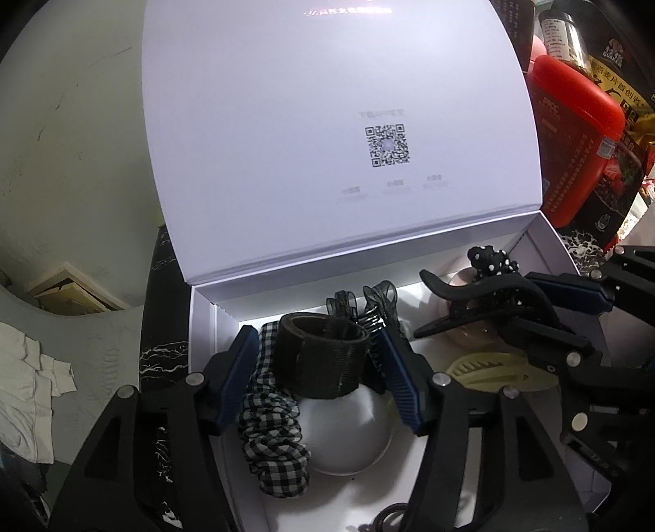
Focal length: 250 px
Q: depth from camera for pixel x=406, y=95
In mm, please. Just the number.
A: 92
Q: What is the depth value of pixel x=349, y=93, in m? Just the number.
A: 0.092
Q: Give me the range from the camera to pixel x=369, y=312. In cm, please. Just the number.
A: 12.6
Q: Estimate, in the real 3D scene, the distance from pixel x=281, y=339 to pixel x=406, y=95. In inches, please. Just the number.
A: 4.9
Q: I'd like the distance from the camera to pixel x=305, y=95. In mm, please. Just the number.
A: 92
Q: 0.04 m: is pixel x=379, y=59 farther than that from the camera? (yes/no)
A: yes
